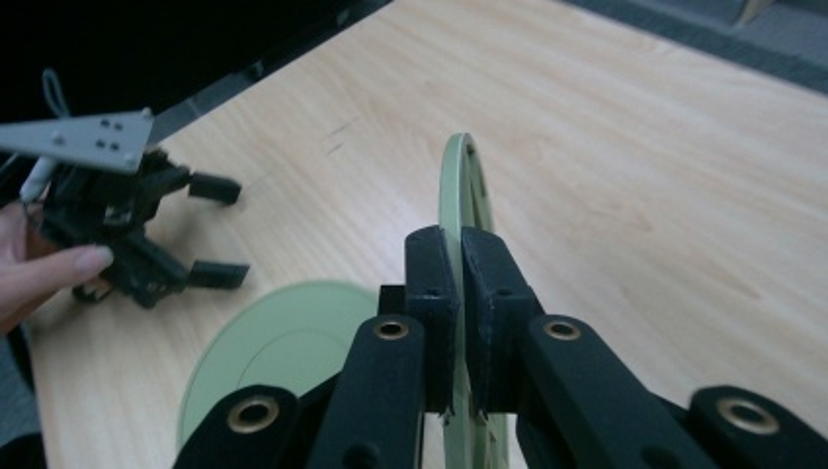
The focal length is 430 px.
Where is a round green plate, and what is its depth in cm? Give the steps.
Location: (280, 346)
Edges: (181, 409), (368, 292)
Apparent size = sqrt((368 - 181)^2 + (409 - 292)^2) = 221 px
True size: about 14.4 cm
Distance from the camera = focal length * true size / apparent size = 430 * 14.4 / 221 = 28.0 cm
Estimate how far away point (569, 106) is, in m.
0.372
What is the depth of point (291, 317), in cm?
29.6
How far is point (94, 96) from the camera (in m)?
1.143
